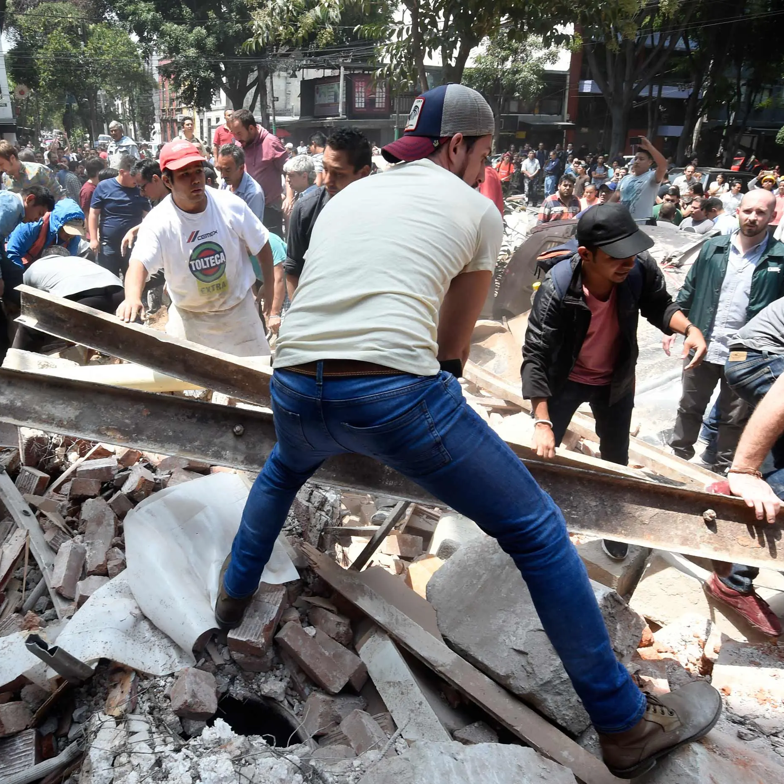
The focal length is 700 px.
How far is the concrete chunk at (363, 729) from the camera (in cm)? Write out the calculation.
Edges: (350, 711), (377, 748)
Real span: about 13.9 cm
Span in pixels = sqrt((377 - 350)^2 + (748 - 711)^2) = 46 px
Depth = focal length * real span / span in pixels = 700 * 13.9 / 46 = 211.5 cm
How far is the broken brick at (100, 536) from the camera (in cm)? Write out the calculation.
Edges: (98, 497), (98, 575)
Real span: about 31.7 cm
Span in pixels = 575 - 497 = 78 px
Depth = focal length * real span / span in pixels = 700 * 31.7 / 78 = 284.5 cm
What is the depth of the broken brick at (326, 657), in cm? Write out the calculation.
Edges: (279, 631), (361, 686)
Real span: about 32.4 cm
Span in pixels = sqrt((361 - 279)^2 + (686 - 631)^2) = 99 px
Depth = focal length * real span / span in pixels = 700 * 32.4 / 99 = 229.1 cm
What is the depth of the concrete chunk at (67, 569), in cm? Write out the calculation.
Edges: (74, 541), (59, 594)
Real span: about 21.3 cm
Span in pixels = sqrt((74 - 59)^2 + (594 - 541)^2) = 55 px
Depth = focal length * real span / span in pixels = 700 * 21.3 / 55 = 271.1 cm
